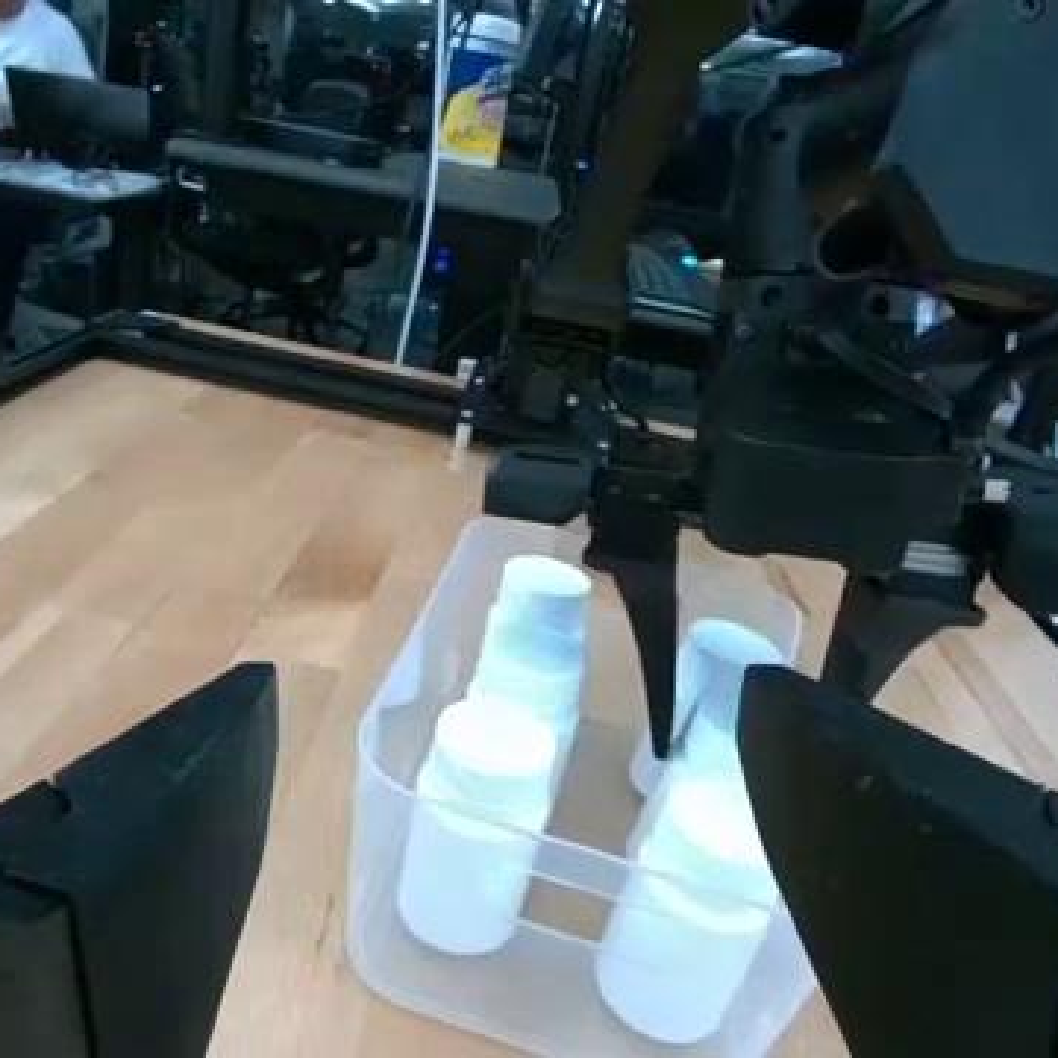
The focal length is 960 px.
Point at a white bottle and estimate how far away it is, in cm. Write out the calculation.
Location: (689, 927)
Opposite edges: (627, 882), (765, 931)
Size in the image = √((765 - 627)² + (931 - 882)²) = 146 px
True size ≈ 3.7 cm
Depth = focal length · true size / size in the image = 960 · 3.7 / 146 = 24.3 cm
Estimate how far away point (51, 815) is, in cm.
6.8
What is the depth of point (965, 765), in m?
0.077
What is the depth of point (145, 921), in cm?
6.9
